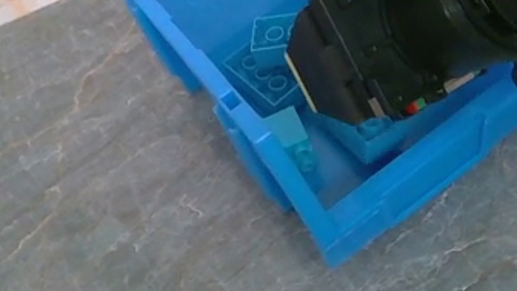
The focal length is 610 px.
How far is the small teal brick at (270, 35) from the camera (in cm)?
45.5
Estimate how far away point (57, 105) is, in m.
0.528
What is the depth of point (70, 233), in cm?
43.4
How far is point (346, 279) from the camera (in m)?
0.350
